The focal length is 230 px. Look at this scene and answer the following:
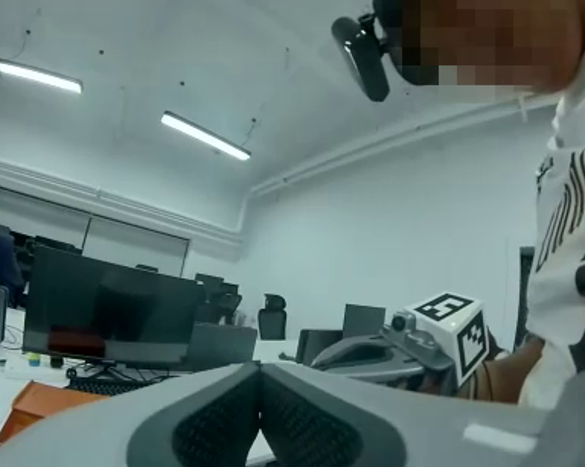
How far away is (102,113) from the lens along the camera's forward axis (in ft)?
8.823

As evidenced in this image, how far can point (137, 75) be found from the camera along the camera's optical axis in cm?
223.2

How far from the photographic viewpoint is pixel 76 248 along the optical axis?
104.23 inches

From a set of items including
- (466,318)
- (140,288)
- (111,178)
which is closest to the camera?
(466,318)

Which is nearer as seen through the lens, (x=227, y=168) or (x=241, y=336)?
(x=241, y=336)

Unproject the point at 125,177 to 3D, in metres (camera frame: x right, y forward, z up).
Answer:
(-2.595, 3.045, 0.952)

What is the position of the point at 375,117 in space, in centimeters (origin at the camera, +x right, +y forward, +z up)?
(106.2, 274.6, 145.4)

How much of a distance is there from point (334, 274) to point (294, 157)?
6.935 feet

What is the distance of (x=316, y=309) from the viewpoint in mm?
2795

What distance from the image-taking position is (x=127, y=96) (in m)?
2.510

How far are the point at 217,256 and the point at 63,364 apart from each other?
3.827 meters

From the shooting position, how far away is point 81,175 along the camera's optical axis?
2.596 m

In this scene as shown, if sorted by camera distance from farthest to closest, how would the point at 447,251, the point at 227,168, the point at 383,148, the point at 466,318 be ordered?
the point at 227,168, the point at 383,148, the point at 447,251, the point at 466,318

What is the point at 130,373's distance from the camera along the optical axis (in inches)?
27.87

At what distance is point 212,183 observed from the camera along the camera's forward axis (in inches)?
158.44

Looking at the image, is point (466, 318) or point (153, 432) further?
point (466, 318)

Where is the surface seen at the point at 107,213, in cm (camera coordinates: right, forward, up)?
(-294.7, 300.5, 37.8)

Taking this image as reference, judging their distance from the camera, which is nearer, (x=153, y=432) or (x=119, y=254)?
(x=153, y=432)

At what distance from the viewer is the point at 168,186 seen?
137.45 inches

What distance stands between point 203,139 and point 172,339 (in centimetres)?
255.2

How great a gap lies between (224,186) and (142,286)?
371.4 centimetres

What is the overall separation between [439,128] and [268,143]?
2.402 m

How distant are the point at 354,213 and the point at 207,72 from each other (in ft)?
7.975
